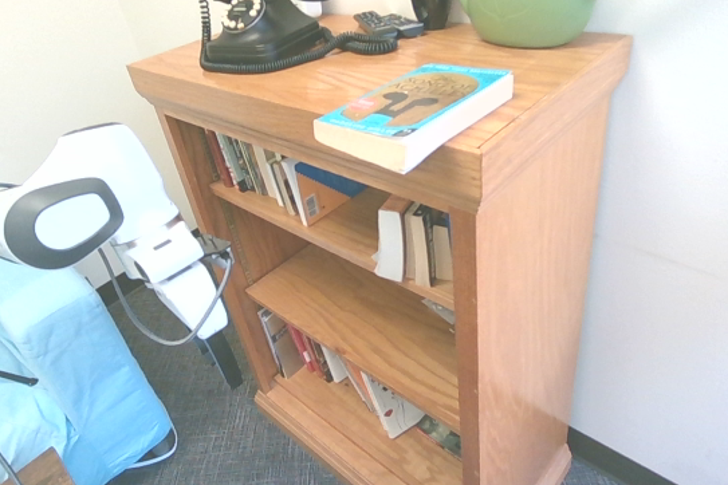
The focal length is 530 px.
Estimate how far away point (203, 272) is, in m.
0.59
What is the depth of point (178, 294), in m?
0.57
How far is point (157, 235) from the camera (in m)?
0.61
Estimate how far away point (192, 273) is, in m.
0.59
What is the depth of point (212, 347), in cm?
63.6
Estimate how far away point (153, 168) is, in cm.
61.7
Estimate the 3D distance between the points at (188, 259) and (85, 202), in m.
0.12
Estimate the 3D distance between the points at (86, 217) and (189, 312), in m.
0.15
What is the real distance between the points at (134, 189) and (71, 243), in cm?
8.9
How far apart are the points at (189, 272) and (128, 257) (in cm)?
7.9
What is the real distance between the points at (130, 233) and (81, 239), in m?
0.06
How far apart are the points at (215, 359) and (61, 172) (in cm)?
27.9
